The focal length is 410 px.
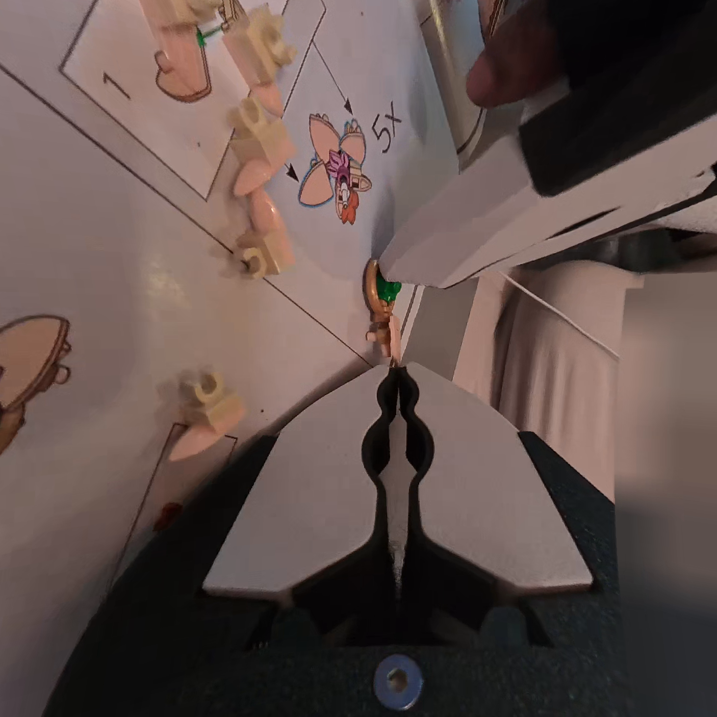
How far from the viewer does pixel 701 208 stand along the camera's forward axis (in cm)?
26.1

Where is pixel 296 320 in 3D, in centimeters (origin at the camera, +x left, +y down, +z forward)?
(1.5, -0.9, 10.9)

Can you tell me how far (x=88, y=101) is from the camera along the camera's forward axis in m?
0.066

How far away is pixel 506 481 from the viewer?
0.078 metres

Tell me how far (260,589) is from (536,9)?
12.4 cm

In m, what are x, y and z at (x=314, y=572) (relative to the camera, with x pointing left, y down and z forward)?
(0.007, 0.035, 0.064)

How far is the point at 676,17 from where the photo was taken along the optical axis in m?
0.070

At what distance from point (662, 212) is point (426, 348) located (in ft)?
0.321

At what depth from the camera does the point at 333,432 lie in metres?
0.097

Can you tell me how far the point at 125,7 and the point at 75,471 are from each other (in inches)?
2.76

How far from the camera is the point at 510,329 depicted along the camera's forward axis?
338 mm

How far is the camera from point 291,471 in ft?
0.281

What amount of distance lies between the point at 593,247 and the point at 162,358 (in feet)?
1.108

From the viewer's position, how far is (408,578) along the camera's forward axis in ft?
0.548

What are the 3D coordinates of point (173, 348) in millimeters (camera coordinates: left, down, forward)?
(34, -1, 81)

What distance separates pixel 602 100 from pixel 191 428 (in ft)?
0.318

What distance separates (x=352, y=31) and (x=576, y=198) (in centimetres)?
7.2

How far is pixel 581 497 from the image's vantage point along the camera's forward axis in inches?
2.85
